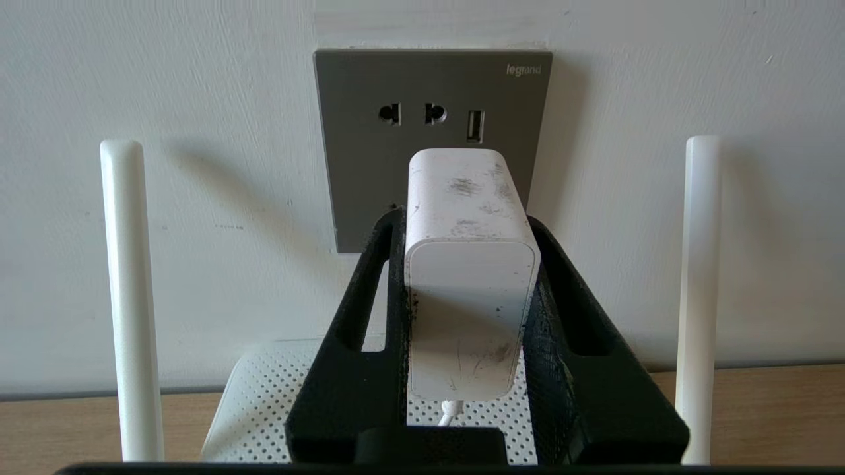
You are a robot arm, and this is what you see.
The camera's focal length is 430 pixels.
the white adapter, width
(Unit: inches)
Roughly 1.1 inches.
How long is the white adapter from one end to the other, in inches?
Roughly 2.7 inches.
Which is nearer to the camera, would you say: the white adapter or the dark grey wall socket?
The white adapter.
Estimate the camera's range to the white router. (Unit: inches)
Roughly 8.5 inches.
